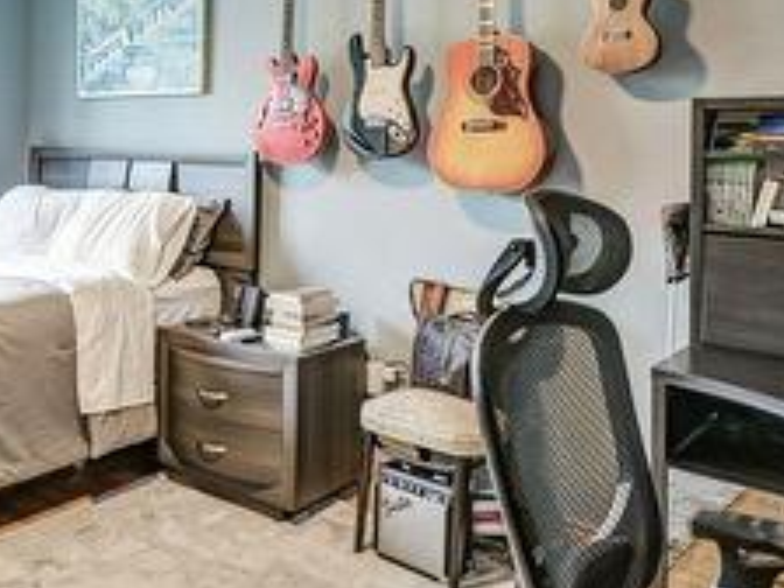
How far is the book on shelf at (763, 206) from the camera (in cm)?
208.8
